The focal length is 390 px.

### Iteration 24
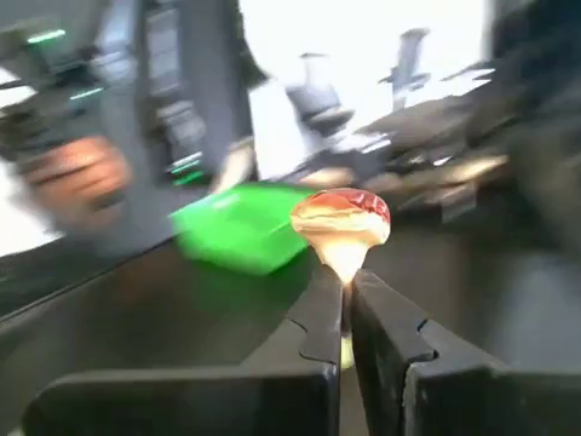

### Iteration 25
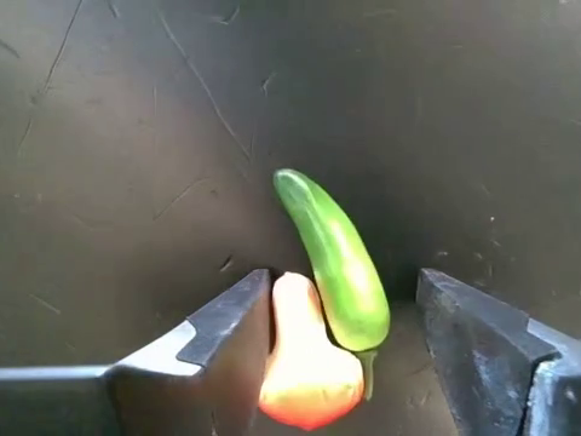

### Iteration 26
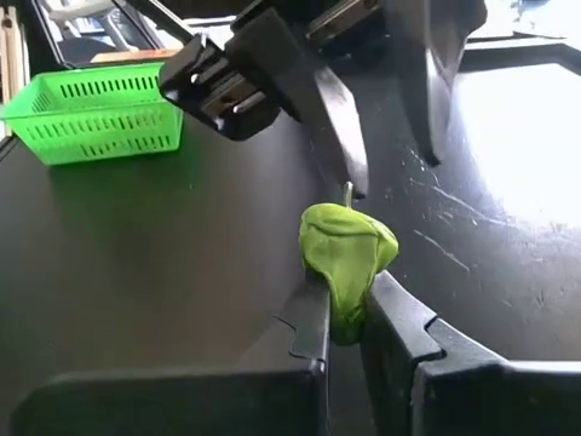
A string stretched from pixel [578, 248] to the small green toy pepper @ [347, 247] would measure twenty-five centimetres.
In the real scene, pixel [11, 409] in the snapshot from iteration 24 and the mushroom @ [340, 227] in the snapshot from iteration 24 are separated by thirty-three centimetres, point to point.
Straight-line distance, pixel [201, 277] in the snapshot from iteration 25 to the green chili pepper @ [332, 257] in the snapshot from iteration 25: four centimetres.
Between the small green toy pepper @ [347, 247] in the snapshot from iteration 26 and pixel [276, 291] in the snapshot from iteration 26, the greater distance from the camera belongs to pixel [276, 291] in the snapshot from iteration 26.
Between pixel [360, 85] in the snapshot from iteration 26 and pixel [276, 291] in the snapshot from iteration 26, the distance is thirty-nine centimetres.
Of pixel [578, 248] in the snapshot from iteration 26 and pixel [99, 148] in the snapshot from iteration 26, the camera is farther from pixel [99, 148] in the snapshot from iteration 26.
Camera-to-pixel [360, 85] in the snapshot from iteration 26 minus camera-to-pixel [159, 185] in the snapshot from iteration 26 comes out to seventeen centimetres.
